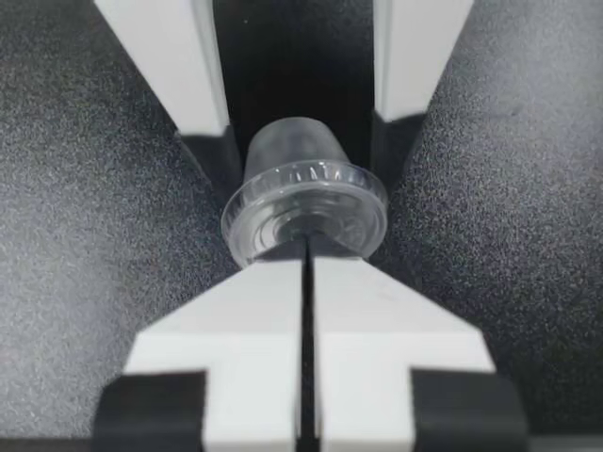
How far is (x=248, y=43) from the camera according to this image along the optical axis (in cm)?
20.2

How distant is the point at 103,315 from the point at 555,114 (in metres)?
0.16

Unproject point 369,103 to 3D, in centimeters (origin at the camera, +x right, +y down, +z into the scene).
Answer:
(2.3, -4.3, 19.4)

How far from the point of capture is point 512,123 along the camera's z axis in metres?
0.19

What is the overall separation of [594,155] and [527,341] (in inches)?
2.53

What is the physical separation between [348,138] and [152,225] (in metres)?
0.07

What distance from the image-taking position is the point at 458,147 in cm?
19.1

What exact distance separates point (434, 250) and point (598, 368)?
0.06m

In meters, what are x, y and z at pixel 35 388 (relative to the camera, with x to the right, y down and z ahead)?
(-0.077, 0.045, 0.174)

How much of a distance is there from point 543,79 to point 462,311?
0.08m

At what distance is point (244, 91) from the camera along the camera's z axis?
7.71 inches

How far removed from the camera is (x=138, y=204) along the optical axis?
18.8 centimetres

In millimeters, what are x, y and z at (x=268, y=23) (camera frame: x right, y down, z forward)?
(-10, -72, 204)

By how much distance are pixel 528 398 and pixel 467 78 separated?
102 mm

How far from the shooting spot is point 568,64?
19.9 centimetres

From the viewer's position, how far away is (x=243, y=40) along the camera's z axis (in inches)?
7.95

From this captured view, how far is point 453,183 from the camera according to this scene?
0.19 meters

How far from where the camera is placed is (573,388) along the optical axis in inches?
6.71
